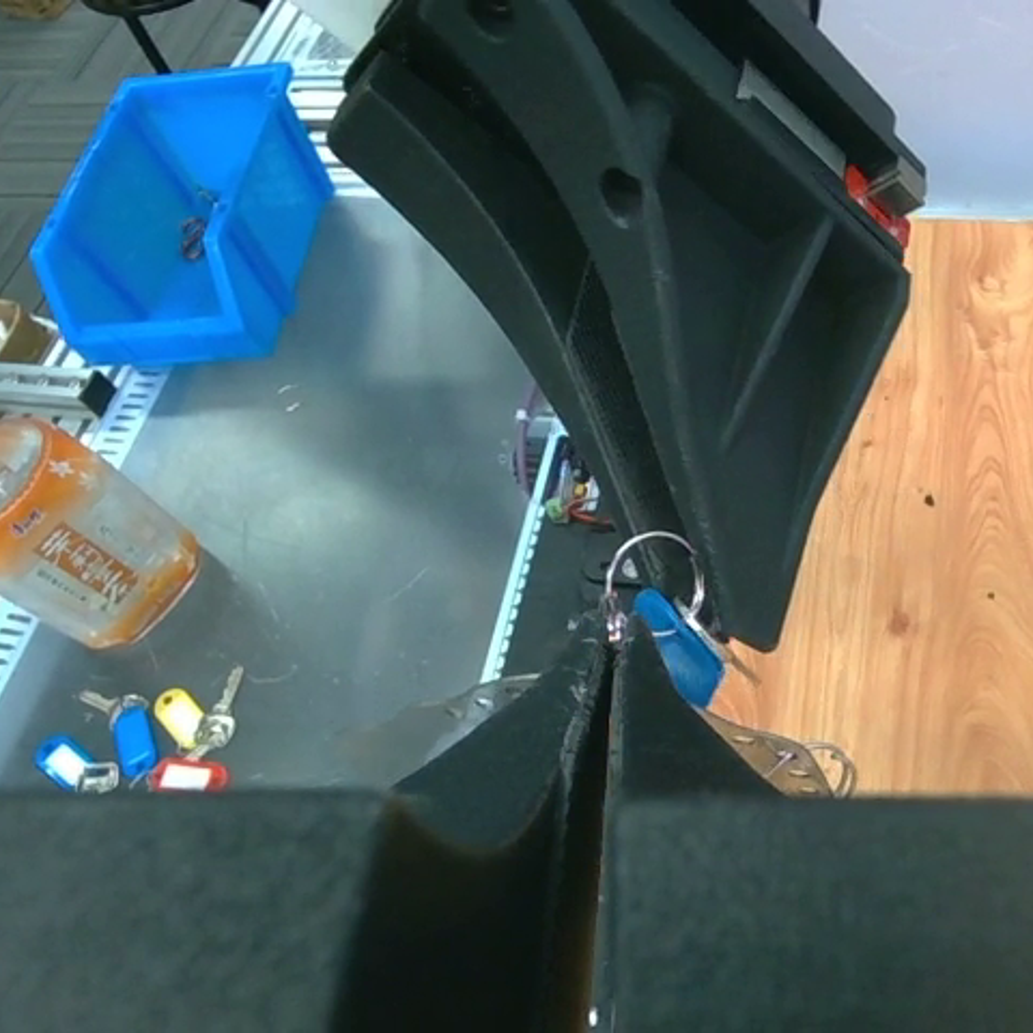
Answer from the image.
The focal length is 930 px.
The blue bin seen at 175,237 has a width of 216 millimeters.
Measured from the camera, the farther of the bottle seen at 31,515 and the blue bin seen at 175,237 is the blue bin.
